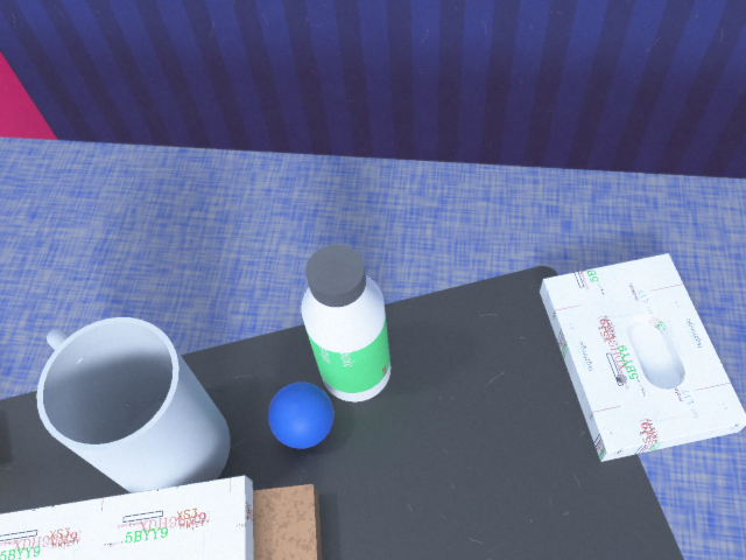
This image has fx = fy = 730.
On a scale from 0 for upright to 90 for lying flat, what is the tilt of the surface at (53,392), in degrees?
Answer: ~0 deg
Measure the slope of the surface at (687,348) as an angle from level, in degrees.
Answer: ~0 deg
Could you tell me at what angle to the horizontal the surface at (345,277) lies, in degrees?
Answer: ~0 deg
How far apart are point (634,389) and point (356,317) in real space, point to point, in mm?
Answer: ~182 millimeters
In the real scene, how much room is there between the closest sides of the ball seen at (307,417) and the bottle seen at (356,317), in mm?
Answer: ~7 millimeters
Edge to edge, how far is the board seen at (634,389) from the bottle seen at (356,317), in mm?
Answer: ~110 millimeters
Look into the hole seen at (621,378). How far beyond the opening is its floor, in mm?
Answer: ~7 millimeters
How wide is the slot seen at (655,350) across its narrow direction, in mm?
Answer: ~25 millimeters
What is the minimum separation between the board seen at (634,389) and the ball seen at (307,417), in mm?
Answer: ~152 millimeters
